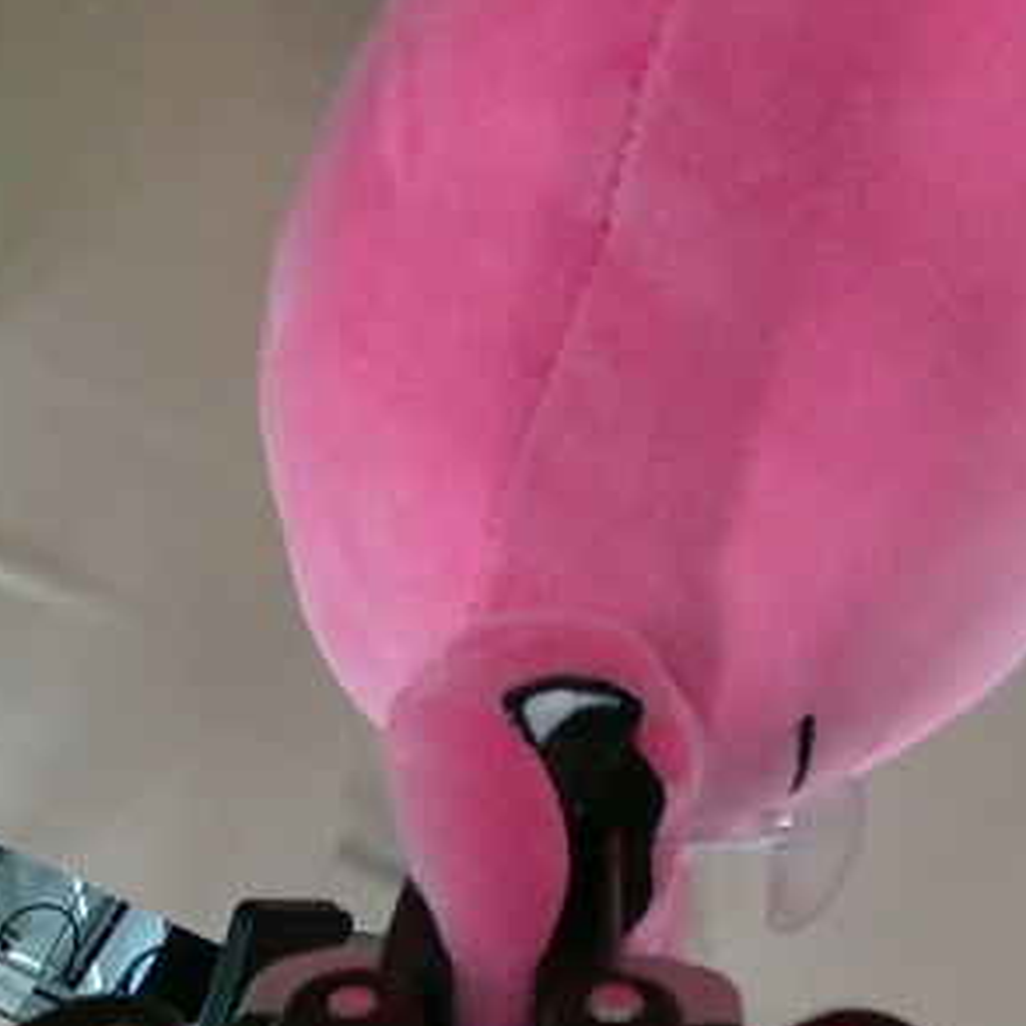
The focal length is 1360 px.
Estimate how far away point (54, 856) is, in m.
1.38
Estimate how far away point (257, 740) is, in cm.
101.6
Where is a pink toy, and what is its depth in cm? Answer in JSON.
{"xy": [726, 320], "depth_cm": 16.9}
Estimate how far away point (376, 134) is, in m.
0.18
